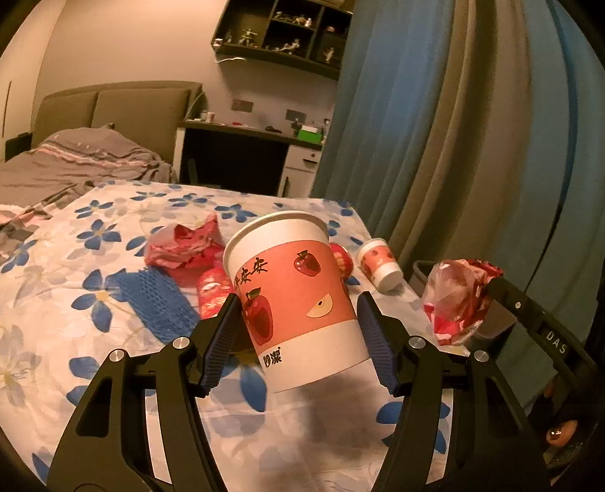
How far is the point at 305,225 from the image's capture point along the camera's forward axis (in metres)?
0.119

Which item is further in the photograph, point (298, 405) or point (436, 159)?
point (436, 159)

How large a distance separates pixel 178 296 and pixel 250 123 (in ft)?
6.064

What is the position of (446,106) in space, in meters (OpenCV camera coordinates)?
(0.413, -0.391, 0.487)

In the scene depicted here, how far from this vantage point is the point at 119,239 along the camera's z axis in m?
0.315

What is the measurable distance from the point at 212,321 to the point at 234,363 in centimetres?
15.2

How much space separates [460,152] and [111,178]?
140.3 cm

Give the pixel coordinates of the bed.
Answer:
[71,263]

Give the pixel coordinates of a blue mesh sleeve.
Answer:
(160,303)

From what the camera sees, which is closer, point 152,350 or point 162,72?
point 152,350

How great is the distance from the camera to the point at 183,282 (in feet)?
0.932

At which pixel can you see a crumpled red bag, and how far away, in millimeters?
(179, 246), 287 millimeters

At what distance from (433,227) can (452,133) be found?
26.1 centimetres

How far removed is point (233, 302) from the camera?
10.4 cm

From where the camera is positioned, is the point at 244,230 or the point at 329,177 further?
the point at 329,177

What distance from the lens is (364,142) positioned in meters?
0.928

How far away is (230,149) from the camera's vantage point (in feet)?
4.897

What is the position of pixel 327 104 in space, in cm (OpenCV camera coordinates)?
(22.6, -122.9, 177.4)

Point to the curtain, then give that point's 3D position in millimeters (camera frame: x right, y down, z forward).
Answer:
[418,128], at (356, -354, 588)

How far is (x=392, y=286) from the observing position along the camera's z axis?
15.64 inches

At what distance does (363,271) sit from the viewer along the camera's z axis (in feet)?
1.414

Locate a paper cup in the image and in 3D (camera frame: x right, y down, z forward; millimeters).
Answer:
[299,299], at (-1, 22, 97)
